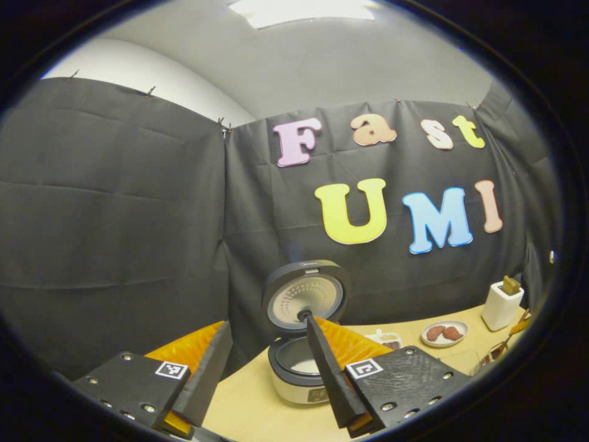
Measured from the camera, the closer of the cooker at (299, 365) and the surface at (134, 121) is the cooker at (299, 365).
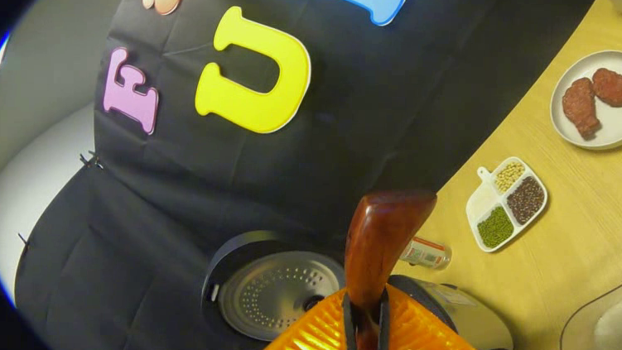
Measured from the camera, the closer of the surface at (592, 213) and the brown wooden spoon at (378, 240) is the brown wooden spoon at (378, 240).
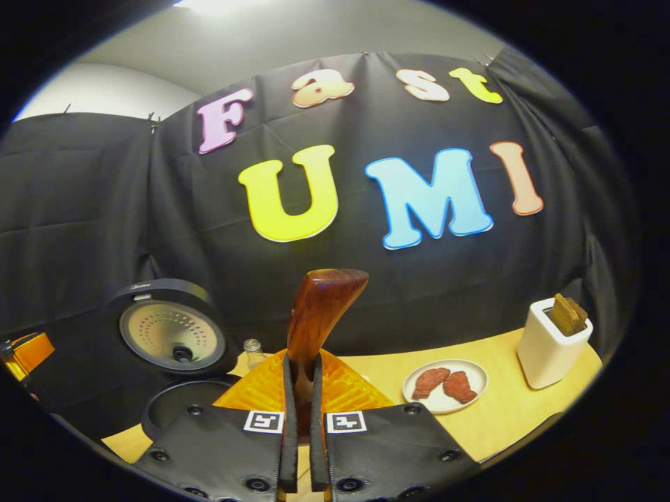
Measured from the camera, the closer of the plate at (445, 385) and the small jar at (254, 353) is the plate.
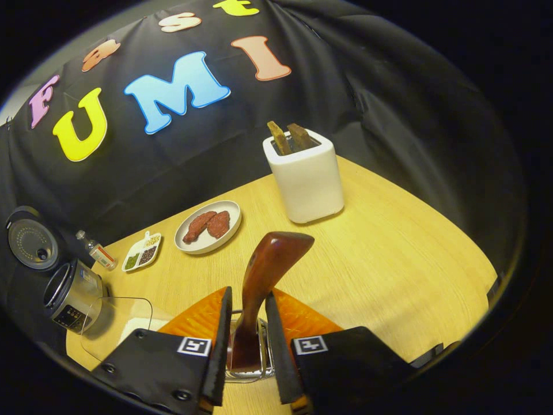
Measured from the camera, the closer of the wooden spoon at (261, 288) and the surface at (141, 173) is the wooden spoon at (261, 288).
